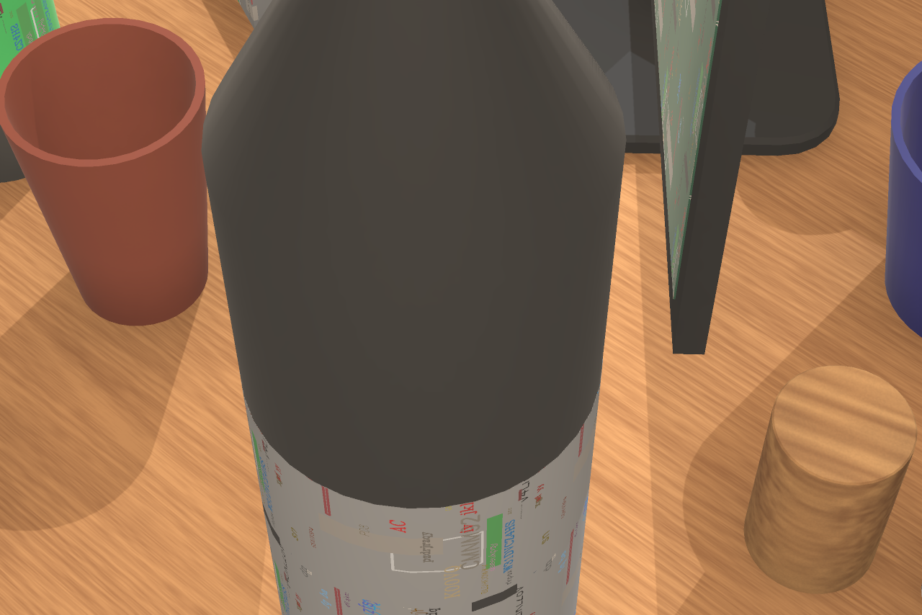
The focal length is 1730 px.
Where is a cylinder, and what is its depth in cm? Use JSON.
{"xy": [827, 477], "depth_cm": 50.3}
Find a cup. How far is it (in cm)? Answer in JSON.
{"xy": [125, 201], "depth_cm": 55.7}
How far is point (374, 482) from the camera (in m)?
0.387
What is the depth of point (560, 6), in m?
0.708
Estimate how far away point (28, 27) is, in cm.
61.8
